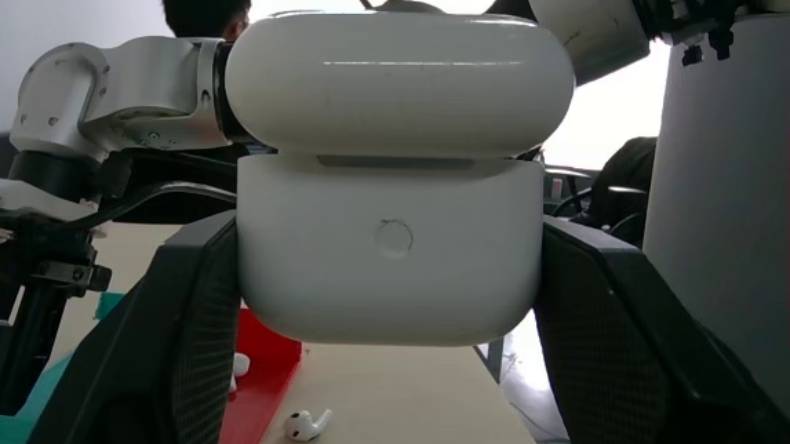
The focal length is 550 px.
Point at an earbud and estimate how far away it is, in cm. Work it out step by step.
Location: (301, 429)
Edges: (284, 427), (325, 425)
Apparent size = √((325 − 284)² + (427 − 425)²) = 41 px
Real size ≈ 2.6 cm
Depth = focal length × real size ÷ apparent size = 550 × 2.6 ÷ 41 = 34.9 cm
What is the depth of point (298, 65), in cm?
7.6
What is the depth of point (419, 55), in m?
0.08
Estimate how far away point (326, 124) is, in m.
0.08
